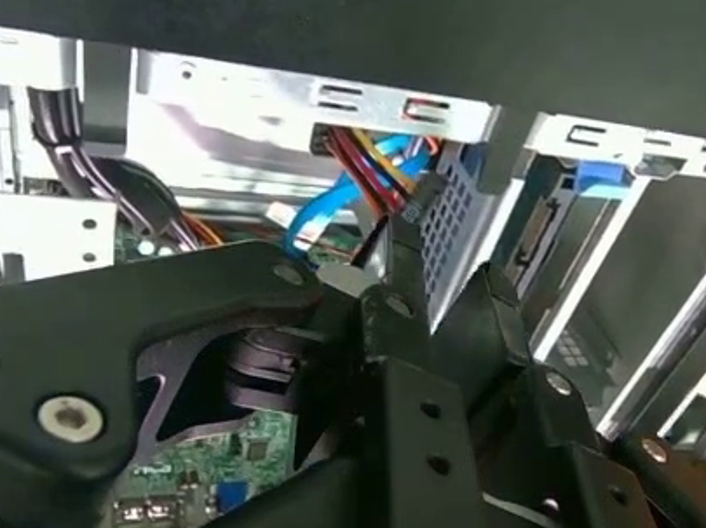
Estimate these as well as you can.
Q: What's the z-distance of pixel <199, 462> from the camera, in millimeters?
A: 475 mm
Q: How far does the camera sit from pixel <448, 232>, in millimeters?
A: 257 mm
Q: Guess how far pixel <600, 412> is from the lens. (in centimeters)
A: 28.3 cm
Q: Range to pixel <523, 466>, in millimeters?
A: 111 mm
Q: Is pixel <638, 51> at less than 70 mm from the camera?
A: nope
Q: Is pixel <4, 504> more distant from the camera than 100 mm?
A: nope
